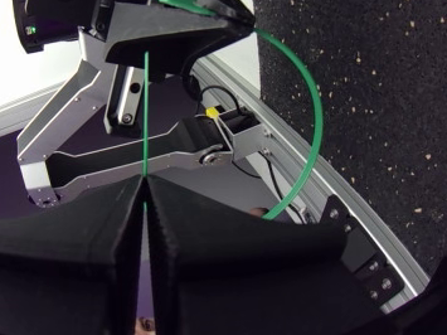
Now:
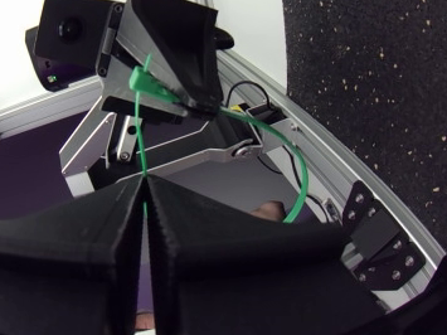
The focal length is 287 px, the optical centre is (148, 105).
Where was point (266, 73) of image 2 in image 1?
[240, 74]
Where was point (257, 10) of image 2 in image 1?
hidden
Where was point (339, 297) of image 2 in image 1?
on the gripper
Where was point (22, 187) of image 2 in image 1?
[6, 189]
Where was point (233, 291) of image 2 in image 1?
on the gripper
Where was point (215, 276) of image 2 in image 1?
on the gripper
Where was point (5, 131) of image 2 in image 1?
out of view
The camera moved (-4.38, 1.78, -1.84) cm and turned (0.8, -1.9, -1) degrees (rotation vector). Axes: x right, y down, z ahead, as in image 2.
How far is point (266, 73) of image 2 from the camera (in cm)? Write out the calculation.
Same point in image 1: (240, 74)
Lens distortion: too large to triangulate
Estimated depth ≈ 56.9 cm
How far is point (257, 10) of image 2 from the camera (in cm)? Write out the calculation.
Same point in image 1: hidden, so can't triangulate
Estimated depth ≈ 51.0 cm
